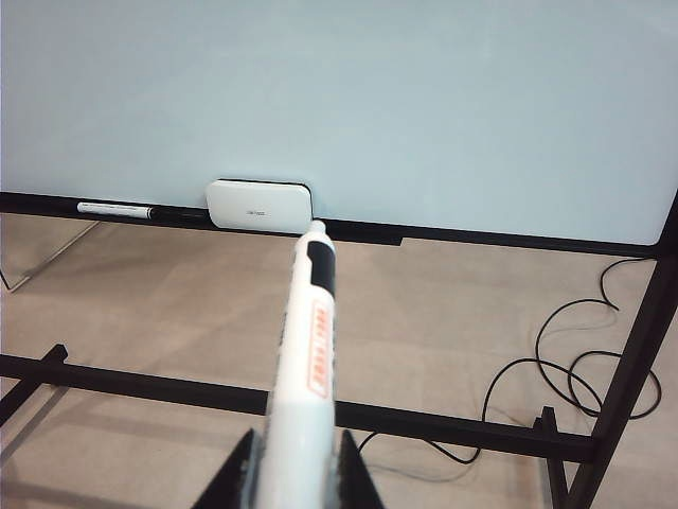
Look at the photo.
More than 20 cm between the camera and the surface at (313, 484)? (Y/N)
N.
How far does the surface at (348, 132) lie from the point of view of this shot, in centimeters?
52.8 cm or so.
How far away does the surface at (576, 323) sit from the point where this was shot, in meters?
It's 1.416 m away.
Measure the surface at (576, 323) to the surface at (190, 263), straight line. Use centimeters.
Just about 131.4 cm.
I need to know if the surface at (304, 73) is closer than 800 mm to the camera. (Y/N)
Y.
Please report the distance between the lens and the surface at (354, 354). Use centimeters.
It's about 135.4 cm away.
